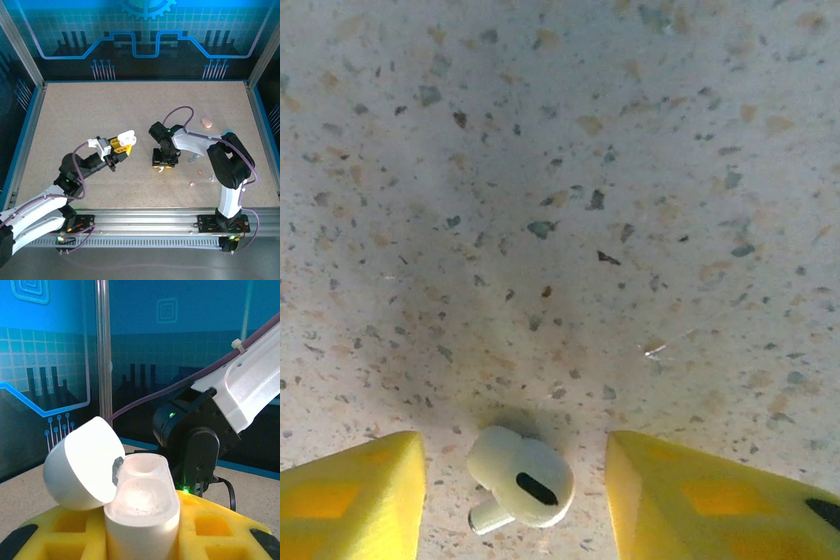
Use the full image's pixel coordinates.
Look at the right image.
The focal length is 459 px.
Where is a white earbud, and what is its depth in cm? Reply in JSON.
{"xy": [520, 479], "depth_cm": 8.9}
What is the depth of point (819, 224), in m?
0.068
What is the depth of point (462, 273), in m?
0.081
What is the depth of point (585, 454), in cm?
9.8
